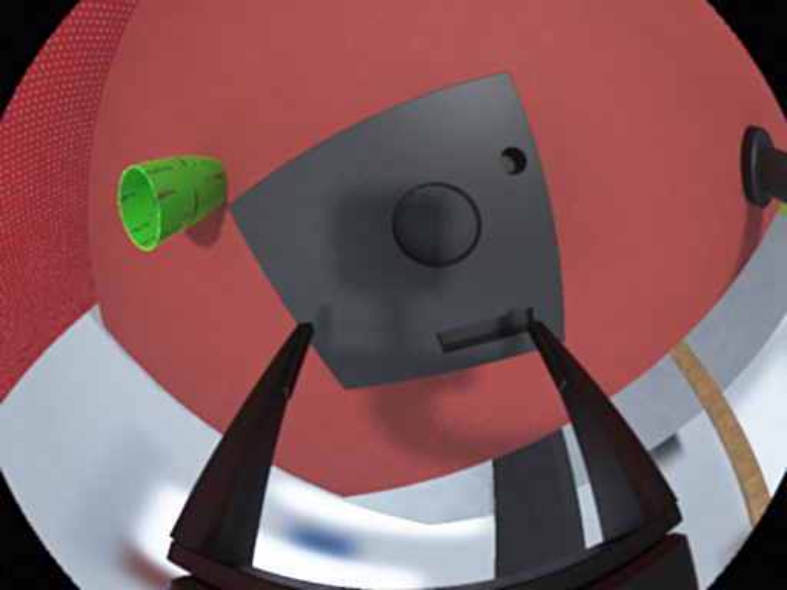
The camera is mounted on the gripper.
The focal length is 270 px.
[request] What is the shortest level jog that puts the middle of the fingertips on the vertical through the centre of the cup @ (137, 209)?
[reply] 18.9 cm.
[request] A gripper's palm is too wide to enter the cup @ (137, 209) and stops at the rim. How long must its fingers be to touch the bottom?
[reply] 7.4 cm.
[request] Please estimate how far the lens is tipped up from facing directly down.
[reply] 32°.
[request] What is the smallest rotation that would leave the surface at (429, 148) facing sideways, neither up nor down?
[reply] 90°.
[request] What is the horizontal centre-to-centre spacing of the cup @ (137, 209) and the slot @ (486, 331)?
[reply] 22.8 cm.
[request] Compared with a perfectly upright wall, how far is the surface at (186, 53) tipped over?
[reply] 90°.
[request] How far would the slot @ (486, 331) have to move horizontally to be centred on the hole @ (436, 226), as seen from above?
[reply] 6.4 cm.
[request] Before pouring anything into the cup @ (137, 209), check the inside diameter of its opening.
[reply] 5.5 cm.
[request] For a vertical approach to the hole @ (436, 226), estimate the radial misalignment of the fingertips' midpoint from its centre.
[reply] 3.2 cm.
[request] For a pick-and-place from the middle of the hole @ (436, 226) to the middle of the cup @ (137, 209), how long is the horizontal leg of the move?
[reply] 18.4 cm.
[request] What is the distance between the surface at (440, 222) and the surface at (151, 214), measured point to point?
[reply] 21.0 cm.
